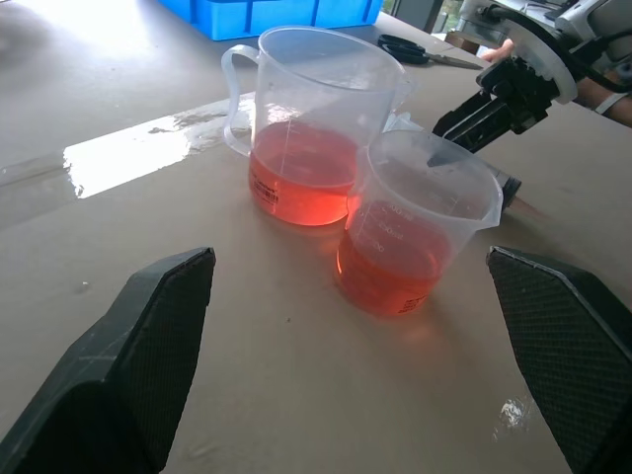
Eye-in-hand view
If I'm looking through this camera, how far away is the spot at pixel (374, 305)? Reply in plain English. 21.7 cm, roughly.
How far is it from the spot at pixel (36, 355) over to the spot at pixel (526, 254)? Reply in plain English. My estimate is 18.5 cm.
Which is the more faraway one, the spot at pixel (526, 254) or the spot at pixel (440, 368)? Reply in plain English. I'd go with the spot at pixel (440, 368).
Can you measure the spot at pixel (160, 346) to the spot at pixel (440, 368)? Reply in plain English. About 16.8 cm, straight-line.
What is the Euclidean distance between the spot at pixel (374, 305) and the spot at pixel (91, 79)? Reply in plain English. Around 30.4 cm, point to point.
